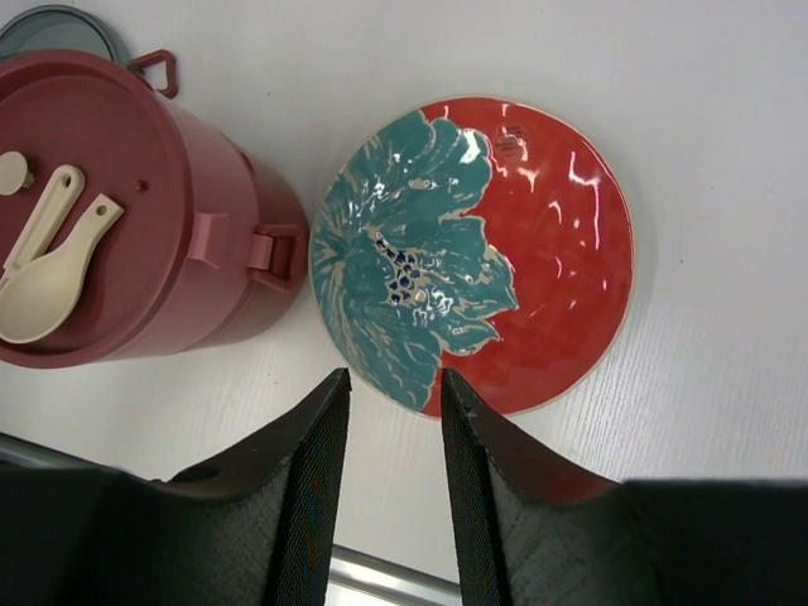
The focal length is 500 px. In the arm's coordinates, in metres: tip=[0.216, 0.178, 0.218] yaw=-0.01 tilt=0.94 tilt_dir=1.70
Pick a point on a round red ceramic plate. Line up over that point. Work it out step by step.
Round red ceramic plate: at (472, 249)
Spot straight below the gripper: (450, 353)
Error right in the image ≈ 0.015 m
Error up in the image ≈ 0.071 m
Image right, in the arm's axes = (cos(yaw), sin(yaw)) = (cos(-0.01), sin(-0.01)) = (1.000, -0.010)
Image up, in the arm's axes = (-sin(yaw), cos(yaw)) = (0.010, 1.000)
Move = error right × image right + error up × image up = 0.015 × (1.000, -0.010) + 0.071 × (0.010, 1.000) = (0.016, 0.071) m
Goal = tip + move = (0.216, 0.178) + (0.016, 0.071) = (0.232, 0.249) m
Distance to move = √(0.016² + 0.071²) = 0.073 m
Already lined up (within 0.02 m)? 0.073 ≥ 0.02, so no
